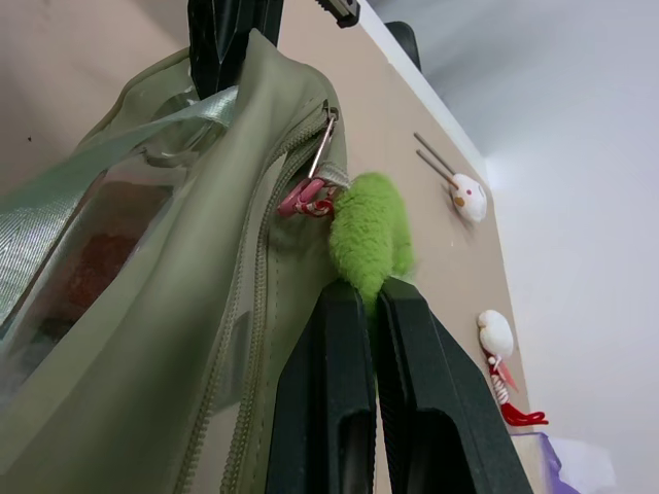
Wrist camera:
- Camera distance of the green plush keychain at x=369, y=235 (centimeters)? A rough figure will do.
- ~9 centimeters
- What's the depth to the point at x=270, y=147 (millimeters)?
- ~109 millimeters
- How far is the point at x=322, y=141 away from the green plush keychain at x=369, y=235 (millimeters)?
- ~36 millimeters
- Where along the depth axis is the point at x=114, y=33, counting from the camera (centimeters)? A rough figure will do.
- ~27 centimeters
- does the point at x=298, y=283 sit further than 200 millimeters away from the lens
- no
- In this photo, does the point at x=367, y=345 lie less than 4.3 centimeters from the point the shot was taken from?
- no
